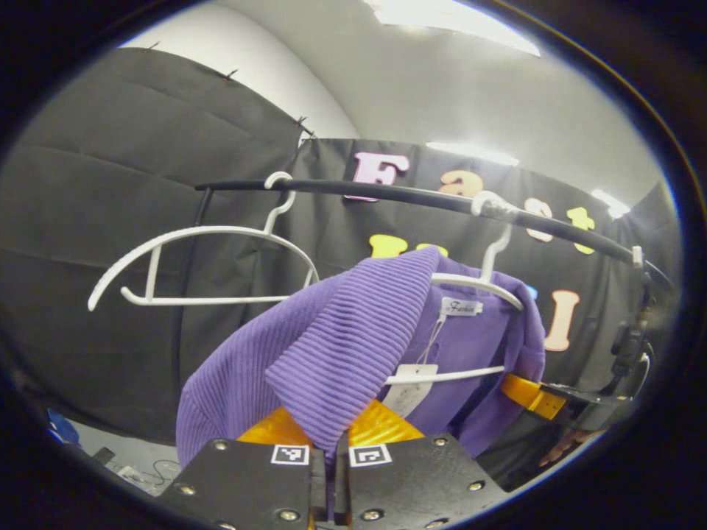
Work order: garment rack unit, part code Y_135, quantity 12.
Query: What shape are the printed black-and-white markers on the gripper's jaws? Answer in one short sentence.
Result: The markers are square, though they look slanted from this angle.
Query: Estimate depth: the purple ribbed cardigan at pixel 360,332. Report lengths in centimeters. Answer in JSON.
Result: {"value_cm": 10.6}
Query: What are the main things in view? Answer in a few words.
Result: A garment, hangers, a rail, letters, black sheeting and grippers
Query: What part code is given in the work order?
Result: Y_135
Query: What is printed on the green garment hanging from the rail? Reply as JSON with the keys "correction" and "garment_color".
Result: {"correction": "The hanging garment is not green; it is purple.", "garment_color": "purple"}
